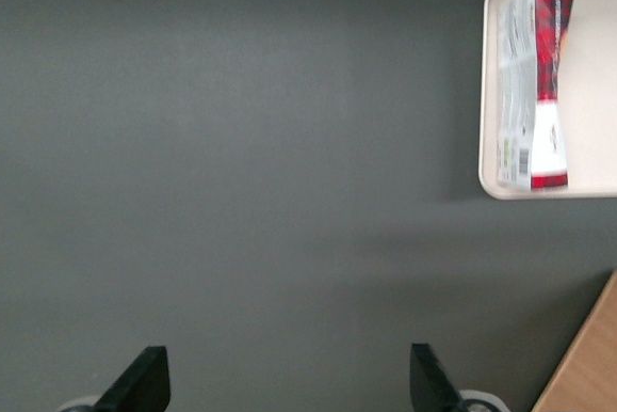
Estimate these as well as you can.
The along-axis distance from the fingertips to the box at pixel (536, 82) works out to 29.0 centimetres.
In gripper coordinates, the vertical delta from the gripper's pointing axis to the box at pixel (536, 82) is 14.4 centimetres up.
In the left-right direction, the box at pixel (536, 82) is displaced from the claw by 24.3 centimetres to the right.
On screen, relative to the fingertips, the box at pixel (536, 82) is higher.
